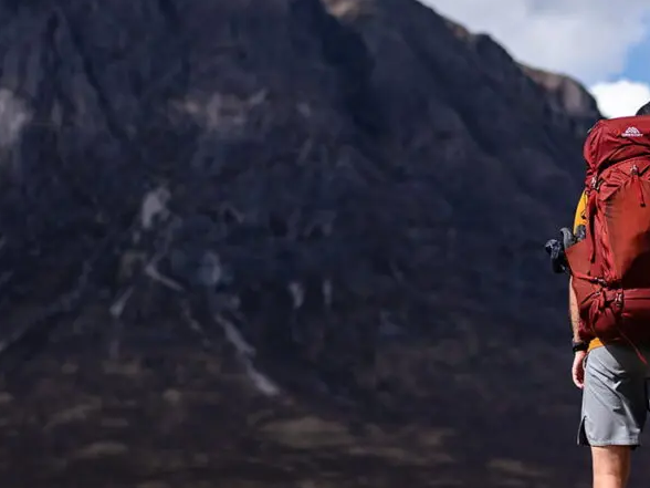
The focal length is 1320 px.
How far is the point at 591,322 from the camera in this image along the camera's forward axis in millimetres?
6389

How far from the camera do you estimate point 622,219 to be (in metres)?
6.26

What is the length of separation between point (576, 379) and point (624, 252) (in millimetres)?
1014

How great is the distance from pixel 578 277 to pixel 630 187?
1.78 ft

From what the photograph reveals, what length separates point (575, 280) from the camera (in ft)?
21.6

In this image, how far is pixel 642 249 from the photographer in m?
6.21

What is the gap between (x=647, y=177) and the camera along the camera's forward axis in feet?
20.6

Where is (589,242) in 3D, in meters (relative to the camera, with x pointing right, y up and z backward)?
(1.31, 0.01, -6.48)

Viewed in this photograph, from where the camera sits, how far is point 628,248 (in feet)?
20.4

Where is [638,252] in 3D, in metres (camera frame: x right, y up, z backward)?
(1.49, -0.04, -6.21)

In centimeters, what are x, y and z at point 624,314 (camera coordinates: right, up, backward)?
(143, -34, -622)

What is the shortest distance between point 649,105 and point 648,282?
1.14 meters

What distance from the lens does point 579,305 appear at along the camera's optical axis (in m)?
6.56

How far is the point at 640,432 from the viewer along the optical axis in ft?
21.6

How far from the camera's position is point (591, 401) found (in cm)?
655
